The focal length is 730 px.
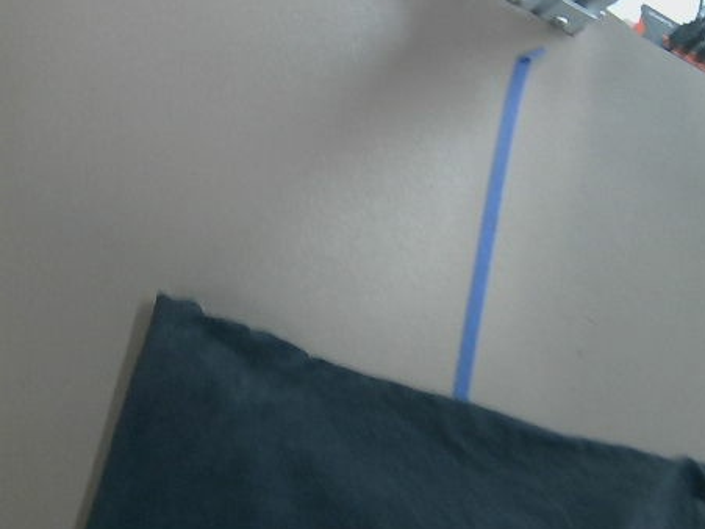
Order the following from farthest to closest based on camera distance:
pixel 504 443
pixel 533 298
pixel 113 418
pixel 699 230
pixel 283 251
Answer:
pixel 699 230 > pixel 533 298 > pixel 504 443 > pixel 283 251 > pixel 113 418

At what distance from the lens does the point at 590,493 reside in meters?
0.400

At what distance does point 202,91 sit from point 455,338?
178mm

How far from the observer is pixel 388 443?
35.3 cm

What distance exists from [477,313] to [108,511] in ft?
0.681

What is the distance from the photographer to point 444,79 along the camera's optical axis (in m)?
0.405

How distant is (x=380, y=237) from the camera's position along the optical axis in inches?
14.68

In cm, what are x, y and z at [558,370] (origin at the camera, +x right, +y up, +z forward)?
(11.6, -5.9, 40.9)

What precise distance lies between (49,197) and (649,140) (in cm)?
35.9

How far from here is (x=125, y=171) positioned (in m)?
0.322

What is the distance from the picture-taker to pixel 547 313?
412 millimetres

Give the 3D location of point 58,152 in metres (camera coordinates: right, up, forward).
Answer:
(-0.126, 0.048, 0.312)

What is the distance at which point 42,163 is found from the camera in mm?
308

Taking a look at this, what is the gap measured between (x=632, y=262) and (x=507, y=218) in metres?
0.094

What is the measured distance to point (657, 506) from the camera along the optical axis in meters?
0.418

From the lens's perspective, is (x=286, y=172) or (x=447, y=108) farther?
(x=447, y=108)

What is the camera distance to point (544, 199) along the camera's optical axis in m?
0.423

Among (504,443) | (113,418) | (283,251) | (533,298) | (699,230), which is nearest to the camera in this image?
(113,418)

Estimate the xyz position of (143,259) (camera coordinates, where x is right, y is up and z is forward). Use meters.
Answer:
(-0.093, 0.002, 0.320)

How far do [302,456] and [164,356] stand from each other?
3.12 inches

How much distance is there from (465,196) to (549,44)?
0.387 ft

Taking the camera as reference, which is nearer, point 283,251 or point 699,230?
point 283,251
